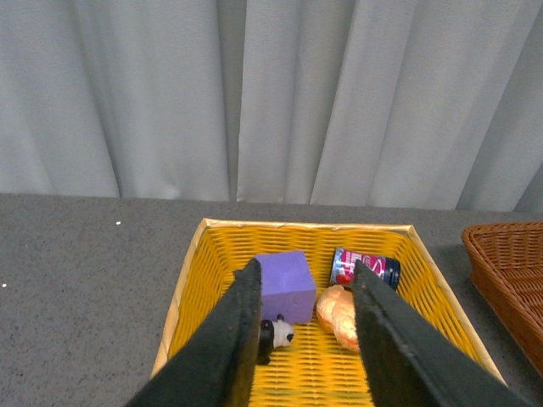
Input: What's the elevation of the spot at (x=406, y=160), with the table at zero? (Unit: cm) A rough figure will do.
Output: 9 cm
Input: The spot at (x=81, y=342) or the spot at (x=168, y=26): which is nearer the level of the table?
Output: the spot at (x=81, y=342)
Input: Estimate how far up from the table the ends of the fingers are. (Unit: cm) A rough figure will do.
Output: 26 cm
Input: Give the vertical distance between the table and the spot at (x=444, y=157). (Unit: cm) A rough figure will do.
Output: 10 cm
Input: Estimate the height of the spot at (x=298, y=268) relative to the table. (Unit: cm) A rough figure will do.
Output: 7 cm
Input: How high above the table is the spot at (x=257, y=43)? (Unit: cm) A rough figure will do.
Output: 26 cm
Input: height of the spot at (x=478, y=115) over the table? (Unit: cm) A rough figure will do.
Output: 17 cm
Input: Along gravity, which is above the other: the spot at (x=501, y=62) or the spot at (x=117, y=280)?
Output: the spot at (x=501, y=62)
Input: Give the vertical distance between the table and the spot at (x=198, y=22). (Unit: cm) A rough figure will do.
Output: 27 cm
